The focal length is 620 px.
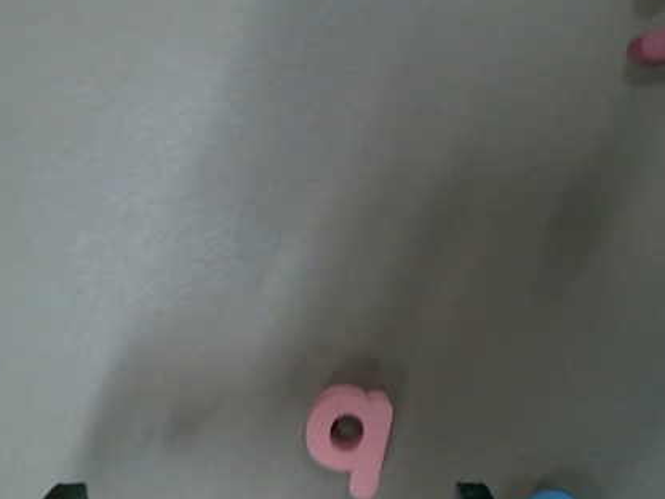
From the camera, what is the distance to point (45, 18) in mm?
175

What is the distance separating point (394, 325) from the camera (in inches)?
7.48

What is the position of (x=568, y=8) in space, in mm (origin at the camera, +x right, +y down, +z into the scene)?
(68, -70, 183)

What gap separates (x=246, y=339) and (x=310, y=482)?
1.98 inches

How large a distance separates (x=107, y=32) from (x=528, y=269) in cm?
14.2

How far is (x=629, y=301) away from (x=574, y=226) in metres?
0.029

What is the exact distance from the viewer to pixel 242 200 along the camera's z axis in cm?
18.3

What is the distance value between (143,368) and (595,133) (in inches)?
6.04

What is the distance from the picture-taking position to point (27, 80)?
0.579 feet

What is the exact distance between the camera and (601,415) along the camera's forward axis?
0.196 meters

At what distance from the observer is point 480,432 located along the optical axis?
19.5 centimetres

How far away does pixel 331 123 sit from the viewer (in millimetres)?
182

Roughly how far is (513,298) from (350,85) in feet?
0.265

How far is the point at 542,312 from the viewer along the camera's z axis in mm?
192

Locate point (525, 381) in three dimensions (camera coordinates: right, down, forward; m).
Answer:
(0.060, 0.041, 0.194)

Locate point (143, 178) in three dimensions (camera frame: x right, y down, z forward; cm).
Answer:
(-5.6, -2.1, 18.1)

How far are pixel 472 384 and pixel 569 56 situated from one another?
4.02 inches

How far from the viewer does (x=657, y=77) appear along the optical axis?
0.186 m
